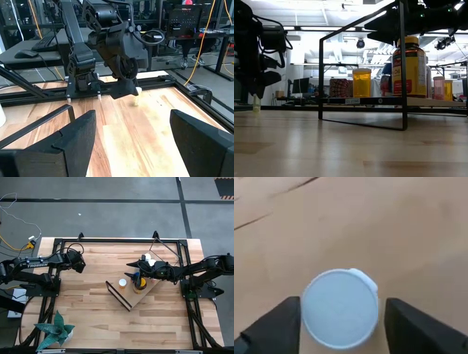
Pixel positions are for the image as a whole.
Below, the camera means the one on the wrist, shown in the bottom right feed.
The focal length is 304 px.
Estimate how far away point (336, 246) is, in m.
0.169
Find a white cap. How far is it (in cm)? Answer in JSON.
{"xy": [340, 309], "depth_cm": 10.3}
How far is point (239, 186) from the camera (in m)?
0.189
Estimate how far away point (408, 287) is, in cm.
15.8
